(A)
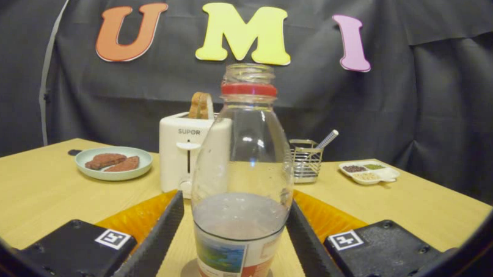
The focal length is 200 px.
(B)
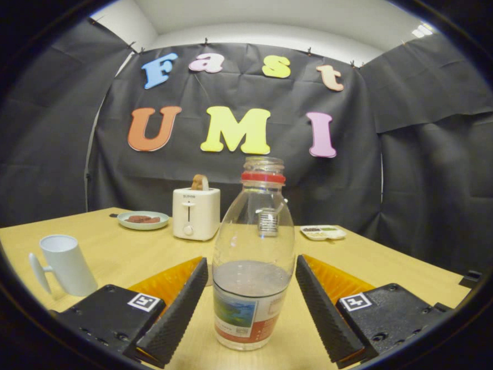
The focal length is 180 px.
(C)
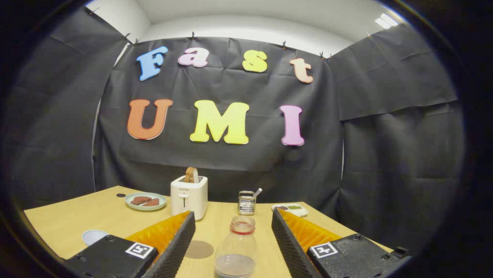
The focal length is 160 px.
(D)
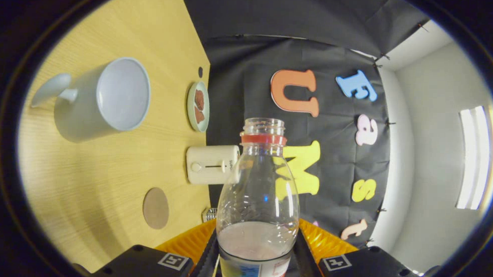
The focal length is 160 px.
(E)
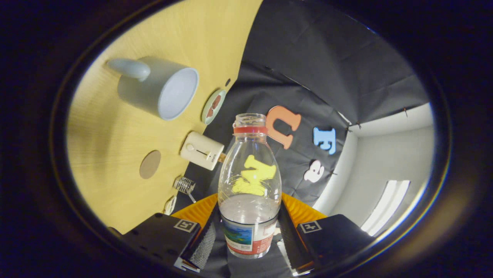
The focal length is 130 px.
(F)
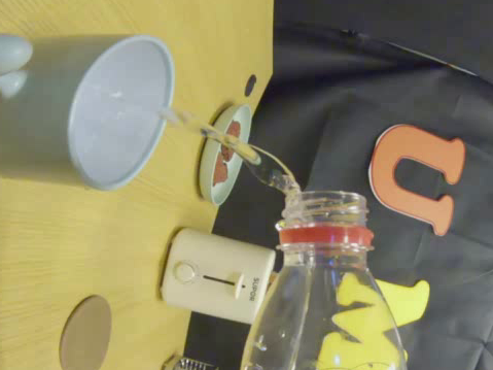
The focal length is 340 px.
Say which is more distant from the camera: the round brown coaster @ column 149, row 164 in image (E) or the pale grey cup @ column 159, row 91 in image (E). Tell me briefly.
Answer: The round brown coaster, it's more distant.
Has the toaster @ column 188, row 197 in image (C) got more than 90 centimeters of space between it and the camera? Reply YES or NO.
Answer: NO
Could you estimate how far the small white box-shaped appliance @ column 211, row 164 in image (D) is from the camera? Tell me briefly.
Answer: About 43.1 centimeters.
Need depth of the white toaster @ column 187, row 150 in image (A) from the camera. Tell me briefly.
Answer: Around 29.9 centimeters.
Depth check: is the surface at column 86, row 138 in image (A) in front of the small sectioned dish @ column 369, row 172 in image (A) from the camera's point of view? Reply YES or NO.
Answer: NO
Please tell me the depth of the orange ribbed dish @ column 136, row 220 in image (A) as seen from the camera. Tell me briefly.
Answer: Depth: 9.6 centimeters.
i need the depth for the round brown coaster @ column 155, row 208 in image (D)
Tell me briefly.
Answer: About 24.6 centimeters.
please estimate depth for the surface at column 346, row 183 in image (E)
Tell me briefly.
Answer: Roughly 138.0 centimeters from the viewpoint.
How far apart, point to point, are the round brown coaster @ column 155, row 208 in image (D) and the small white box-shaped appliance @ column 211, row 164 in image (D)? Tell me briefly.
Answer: About 21.0 centimeters apart.
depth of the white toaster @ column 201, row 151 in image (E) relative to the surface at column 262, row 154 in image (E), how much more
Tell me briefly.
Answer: The white toaster @ column 201, row 151 in image (E) is 33.0 centimeters farther back.
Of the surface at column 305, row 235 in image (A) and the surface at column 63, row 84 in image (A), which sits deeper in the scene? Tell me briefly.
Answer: That's the surface at column 63, row 84 in image (A).
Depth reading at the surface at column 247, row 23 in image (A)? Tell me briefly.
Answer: 60.8 centimeters.
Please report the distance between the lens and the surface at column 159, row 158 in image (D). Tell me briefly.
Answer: About 31.1 centimeters.
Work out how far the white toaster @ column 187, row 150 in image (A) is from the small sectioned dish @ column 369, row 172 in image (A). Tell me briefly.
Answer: About 45.6 centimeters, straight-line.
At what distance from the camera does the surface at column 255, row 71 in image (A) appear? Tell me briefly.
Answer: I'd estimate 10.9 centimeters.
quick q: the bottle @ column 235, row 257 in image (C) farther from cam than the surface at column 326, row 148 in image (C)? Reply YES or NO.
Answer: NO
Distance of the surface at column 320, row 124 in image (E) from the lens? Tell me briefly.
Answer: It's roughly 104.1 centimeters from the lens.
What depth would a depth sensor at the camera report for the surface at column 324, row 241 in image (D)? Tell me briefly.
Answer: 8.0 centimeters.
